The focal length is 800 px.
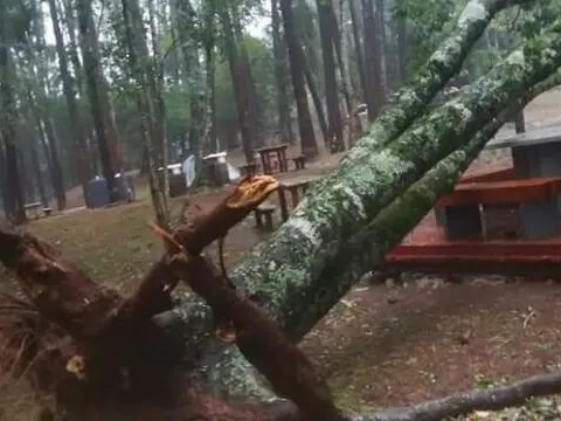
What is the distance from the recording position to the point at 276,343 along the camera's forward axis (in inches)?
97.4

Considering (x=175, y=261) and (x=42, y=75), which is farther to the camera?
(x=42, y=75)

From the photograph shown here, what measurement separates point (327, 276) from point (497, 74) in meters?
1.94

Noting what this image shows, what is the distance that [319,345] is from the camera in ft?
17.5

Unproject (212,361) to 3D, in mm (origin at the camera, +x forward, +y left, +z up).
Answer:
(3155, 269, -595)

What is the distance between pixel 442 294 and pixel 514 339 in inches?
46.2

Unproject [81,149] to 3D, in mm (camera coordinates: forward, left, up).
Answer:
(28448, 7021, 2164)

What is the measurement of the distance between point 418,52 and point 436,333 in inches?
266

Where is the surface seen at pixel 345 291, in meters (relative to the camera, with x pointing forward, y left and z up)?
(4.78, -0.39, -0.49)

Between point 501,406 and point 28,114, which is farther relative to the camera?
point 28,114

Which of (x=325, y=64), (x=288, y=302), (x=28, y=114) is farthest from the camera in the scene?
(x=28, y=114)

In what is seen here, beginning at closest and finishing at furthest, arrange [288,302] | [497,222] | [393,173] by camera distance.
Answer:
[288,302]
[393,173]
[497,222]

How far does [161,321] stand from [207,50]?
9.07 meters

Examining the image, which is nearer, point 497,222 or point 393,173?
point 393,173

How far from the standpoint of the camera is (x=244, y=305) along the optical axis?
2.44m

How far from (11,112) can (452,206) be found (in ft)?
45.8

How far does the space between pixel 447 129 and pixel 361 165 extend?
695mm

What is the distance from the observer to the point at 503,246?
5904mm

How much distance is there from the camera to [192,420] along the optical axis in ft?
8.47

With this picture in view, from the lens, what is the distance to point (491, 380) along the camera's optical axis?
4.18m

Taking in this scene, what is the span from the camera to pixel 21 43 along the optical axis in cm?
1948

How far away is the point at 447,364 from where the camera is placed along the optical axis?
4.57 metres

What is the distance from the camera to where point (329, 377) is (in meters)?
4.67
